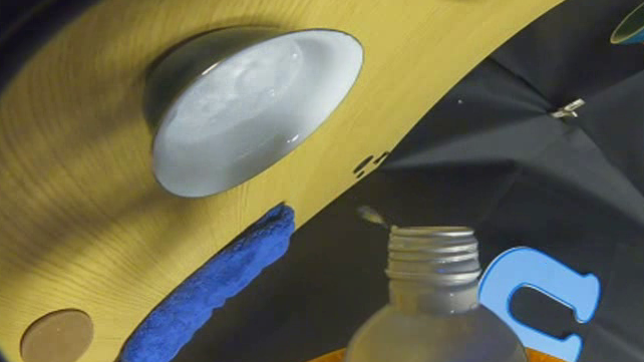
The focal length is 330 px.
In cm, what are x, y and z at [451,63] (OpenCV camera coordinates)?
(20.6, -24.4, 49.7)

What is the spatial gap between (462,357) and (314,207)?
549 mm

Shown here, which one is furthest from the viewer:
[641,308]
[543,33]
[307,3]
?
[543,33]

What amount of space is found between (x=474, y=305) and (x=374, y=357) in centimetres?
3.8

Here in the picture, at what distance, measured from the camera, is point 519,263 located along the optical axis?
49.9 centimetres

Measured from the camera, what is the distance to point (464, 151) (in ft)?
1.965

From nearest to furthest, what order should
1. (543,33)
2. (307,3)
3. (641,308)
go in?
(307,3) → (641,308) → (543,33)

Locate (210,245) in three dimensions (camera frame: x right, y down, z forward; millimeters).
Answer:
(-142, 80, 369)

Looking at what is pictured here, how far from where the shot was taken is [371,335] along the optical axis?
9.0cm

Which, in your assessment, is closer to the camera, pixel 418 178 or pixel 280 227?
pixel 280 227

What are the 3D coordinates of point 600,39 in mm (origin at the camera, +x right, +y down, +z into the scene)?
(611, -453, 491)

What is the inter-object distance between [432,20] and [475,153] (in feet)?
1.179

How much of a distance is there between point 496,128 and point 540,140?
10.0 centimetres

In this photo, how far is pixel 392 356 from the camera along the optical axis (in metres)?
0.078

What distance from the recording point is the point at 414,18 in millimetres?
306

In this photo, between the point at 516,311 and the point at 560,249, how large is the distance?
0.176m

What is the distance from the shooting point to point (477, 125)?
59.8 centimetres

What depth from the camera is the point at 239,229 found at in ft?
1.385

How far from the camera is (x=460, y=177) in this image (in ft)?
1.932

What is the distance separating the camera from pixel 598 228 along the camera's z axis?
1.541 feet

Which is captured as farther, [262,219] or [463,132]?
[463,132]

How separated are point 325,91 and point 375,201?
48.0cm
